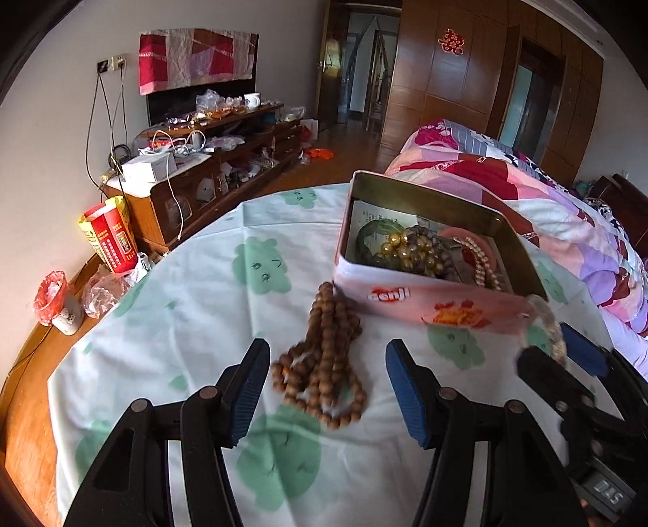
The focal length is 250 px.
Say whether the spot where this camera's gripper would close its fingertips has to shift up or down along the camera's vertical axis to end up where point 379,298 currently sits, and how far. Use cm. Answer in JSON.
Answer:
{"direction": "up", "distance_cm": 2.2}

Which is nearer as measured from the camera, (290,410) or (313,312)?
(290,410)

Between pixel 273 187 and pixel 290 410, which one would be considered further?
pixel 273 187

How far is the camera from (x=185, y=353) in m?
0.140

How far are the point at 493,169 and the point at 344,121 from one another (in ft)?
11.005

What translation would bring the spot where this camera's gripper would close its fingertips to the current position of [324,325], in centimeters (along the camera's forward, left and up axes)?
(2.2, 0.1, 0.7)

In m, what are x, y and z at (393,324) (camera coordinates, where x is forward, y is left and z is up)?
(0.183, -0.051, -0.034)

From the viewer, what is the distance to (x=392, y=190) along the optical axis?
0.263 meters

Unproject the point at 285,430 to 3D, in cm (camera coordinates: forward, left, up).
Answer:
(12.2, 2.3, -8.5)

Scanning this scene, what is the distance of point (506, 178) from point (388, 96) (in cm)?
236.6

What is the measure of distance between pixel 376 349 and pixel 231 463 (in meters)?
0.120

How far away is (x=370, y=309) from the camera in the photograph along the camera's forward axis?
18.2 cm

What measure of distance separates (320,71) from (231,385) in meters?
3.153

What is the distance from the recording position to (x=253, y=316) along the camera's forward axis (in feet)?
0.562

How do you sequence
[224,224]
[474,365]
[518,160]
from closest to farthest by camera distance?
1. [474,365]
2. [224,224]
3. [518,160]

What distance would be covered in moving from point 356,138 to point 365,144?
0.277 meters

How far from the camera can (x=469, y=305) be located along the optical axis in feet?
0.540

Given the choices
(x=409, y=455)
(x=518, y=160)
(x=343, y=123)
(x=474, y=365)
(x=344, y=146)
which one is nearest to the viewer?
(x=409, y=455)

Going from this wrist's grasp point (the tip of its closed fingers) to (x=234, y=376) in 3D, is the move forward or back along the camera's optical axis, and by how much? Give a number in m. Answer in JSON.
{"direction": "back", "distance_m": 0.047}

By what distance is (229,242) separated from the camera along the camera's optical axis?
216mm

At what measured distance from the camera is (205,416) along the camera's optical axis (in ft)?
0.199

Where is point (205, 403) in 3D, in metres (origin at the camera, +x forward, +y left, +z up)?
(0.066, 0.039, -0.040)

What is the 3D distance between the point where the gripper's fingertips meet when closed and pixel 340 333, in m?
0.023

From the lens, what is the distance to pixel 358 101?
3252 mm

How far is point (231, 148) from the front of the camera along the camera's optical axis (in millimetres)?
1078

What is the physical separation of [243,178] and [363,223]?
1332mm

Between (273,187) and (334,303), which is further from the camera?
(273,187)
